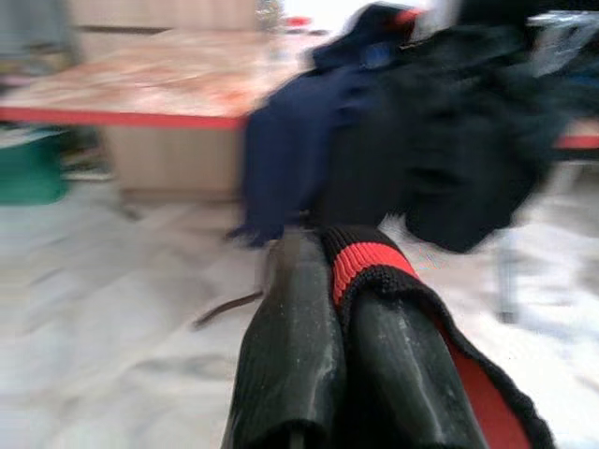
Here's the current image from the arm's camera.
closer to camera (point (108, 429) vs point (166, 40))	Point (108, 429).
point (167, 354) depth value	95 centimeters.
more distant of point (188, 81) / point (100, 403)	Point (100, 403).
farther object (point (338, 162) | point (358, 279))	Point (338, 162).
